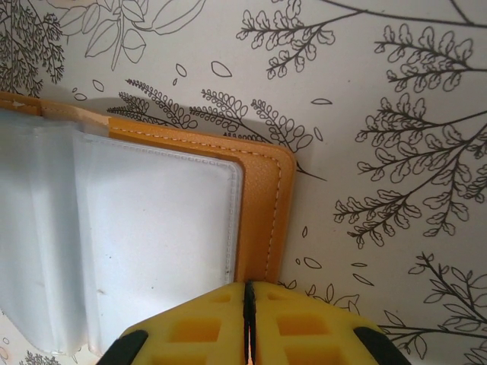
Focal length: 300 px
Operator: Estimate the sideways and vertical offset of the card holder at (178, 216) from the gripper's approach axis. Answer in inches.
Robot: Shift 0.9 in left and 0.9 in up.
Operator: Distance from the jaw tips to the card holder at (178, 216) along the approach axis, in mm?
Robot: 9 mm ahead.
